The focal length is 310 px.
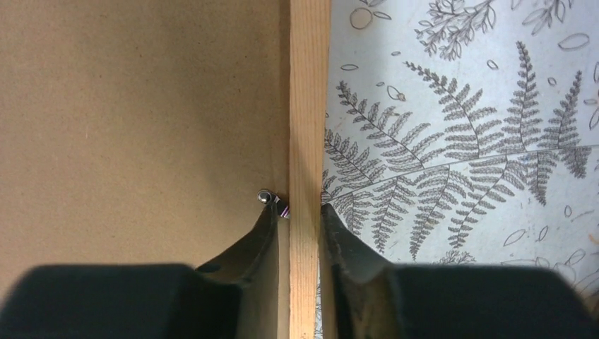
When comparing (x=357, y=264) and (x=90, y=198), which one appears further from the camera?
(x=90, y=198)

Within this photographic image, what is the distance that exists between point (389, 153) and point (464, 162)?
3.5 centimetres

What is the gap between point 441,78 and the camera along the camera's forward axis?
128mm

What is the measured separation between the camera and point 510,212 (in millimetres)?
150

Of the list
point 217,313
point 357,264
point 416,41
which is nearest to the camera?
point 217,313

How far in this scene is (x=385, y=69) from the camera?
0.128 metres

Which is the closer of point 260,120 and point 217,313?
point 217,313

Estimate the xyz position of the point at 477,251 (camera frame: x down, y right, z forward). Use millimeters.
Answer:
(42, 93, 161)

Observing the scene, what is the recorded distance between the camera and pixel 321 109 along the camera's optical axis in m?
0.130

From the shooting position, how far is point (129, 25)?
124 millimetres

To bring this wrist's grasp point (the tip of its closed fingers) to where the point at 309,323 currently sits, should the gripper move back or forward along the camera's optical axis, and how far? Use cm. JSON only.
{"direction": "forward", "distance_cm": 2.9}

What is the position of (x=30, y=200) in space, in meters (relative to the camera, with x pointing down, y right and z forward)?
(0.014, -0.144, 0.160)

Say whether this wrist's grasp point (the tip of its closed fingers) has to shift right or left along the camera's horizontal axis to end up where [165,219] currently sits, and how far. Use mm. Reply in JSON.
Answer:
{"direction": "left", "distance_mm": 71}

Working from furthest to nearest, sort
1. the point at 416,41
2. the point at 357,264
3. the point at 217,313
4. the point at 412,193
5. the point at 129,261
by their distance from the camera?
the point at 129,261
the point at 412,193
the point at 416,41
the point at 357,264
the point at 217,313

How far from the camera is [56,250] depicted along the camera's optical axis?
17.2 centimetres

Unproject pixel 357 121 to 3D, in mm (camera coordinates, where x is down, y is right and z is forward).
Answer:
(-23, 25, 138)

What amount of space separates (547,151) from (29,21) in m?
0.231

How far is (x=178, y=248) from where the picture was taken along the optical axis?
16.6 centimetres

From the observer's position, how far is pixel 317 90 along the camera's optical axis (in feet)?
0.415

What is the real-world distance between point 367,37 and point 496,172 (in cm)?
8.7

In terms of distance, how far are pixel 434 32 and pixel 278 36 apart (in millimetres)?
62

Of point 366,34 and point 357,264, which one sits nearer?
point 357,264

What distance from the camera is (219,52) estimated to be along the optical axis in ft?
0.413

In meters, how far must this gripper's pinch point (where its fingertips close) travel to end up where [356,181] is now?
0.031

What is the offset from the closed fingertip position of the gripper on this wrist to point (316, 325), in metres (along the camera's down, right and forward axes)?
(0.071, 0.009, 0.029)

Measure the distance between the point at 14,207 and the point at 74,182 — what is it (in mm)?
43

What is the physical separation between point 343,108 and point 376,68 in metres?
0.021
